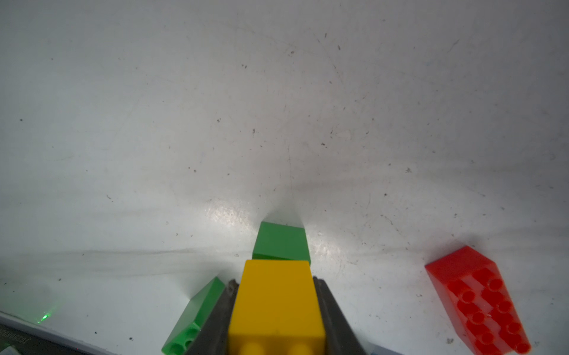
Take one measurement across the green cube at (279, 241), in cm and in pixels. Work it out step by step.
Real size ≈ 3.2 cm
Edge pixels: (256, 240), (307, 244)
Size in the image = √((307 − 256)² + (244 − 240)²) = 51 px
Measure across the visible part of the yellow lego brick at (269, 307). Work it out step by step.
Real size ≈ 3.1 cm
Edge pixels: (234, 307), (319, 307)
Size in the image = 319 − 234 = 85 px
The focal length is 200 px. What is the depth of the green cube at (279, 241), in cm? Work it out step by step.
Distance = focal length × real size / size in the image = 200 × 3.2 / 51 = 12.5 cm
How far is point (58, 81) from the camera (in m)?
0.132
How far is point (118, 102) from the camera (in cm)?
13.2
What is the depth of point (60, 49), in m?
0.128
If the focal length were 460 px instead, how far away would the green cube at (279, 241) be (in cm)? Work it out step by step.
Distance = focal length × real size / size in the image = 460 × 3.2 / 51 = 28.9 cm
